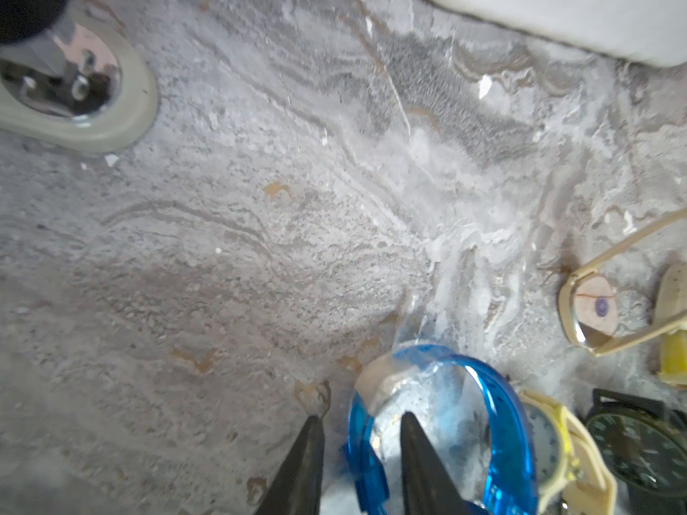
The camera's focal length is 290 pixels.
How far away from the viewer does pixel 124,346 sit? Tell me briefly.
94 mm from the camera.

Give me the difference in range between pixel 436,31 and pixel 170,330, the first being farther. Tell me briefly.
That's about 36 mm.

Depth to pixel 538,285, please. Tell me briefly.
Maybe 138 mm.

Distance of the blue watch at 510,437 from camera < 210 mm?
Yes.

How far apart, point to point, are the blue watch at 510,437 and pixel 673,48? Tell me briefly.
210 mm or so.

